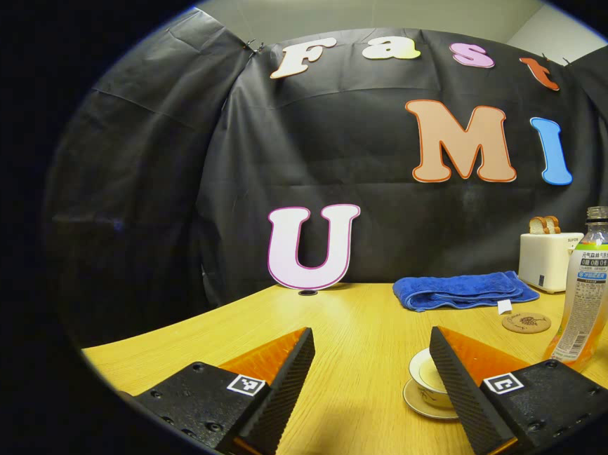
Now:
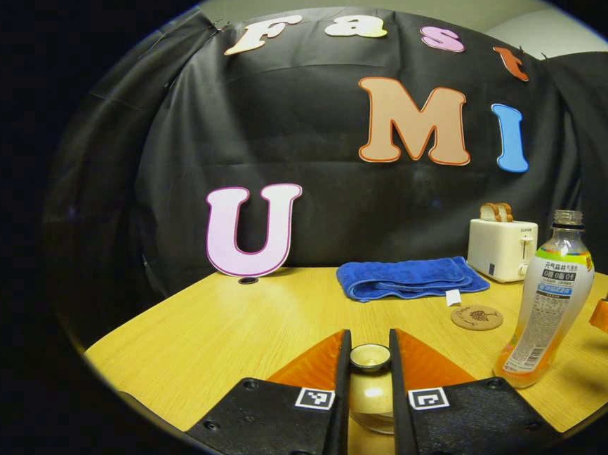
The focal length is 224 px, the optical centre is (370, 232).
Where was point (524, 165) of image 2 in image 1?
[568, 177]
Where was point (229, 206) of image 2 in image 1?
[291, 224]
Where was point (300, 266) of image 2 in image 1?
[358, 282]
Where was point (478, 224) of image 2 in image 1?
[528, 238]
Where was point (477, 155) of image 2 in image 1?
[522, 170]
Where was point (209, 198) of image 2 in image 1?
[271, 216]
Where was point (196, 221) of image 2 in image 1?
[259, 237]
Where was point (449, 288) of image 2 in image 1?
[501, 298]
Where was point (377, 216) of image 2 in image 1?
[432, 233]
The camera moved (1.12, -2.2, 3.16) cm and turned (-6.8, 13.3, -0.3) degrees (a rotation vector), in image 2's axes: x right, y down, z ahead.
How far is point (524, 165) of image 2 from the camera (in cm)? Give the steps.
Same point in image 1: (568, 177)
Lens distortion: too large to triangulate
Depth ≈ 60.8 cm
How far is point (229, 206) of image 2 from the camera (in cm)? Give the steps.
Same point in image 1: (291, 224)
Lens distortion: too large to triangulate
Depth ≈ 56.7 cm
